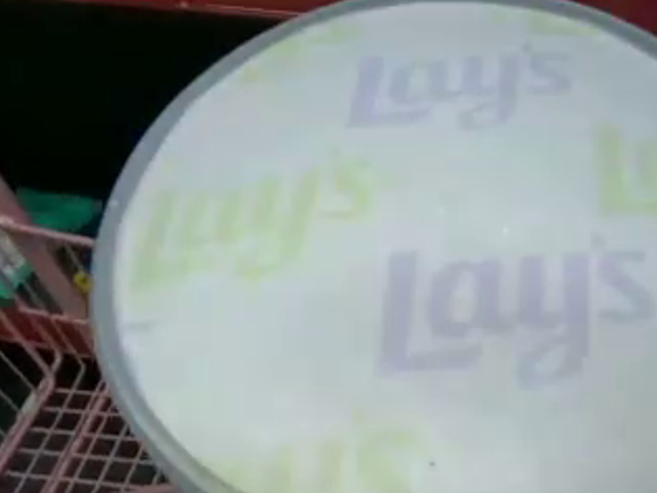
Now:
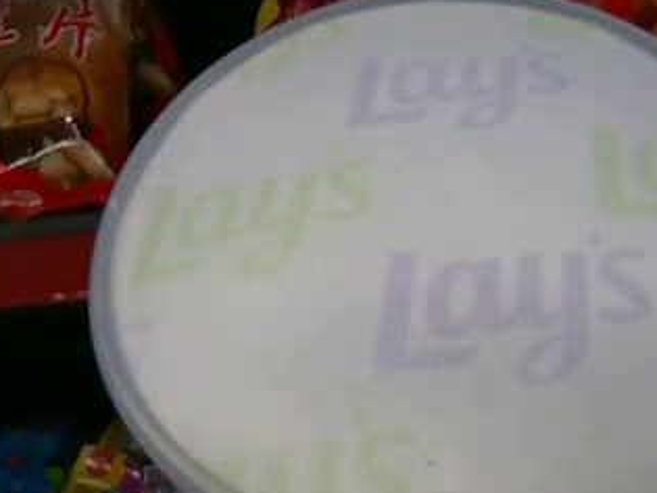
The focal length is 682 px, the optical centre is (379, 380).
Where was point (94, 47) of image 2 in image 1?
out of view
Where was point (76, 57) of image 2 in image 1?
out of view
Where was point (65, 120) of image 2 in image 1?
out of view
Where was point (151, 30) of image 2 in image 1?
out of view
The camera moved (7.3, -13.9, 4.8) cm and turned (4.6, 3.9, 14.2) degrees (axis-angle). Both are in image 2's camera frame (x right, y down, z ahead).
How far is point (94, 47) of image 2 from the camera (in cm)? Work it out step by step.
Same point in image 1: out of view, so can't triangulate
Depth by eye ~ 44.6 cm
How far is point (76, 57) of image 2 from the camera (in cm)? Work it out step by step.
Same point in image 1: out of view, so can't triangulate
Depth by eye ~ 43.6 cm
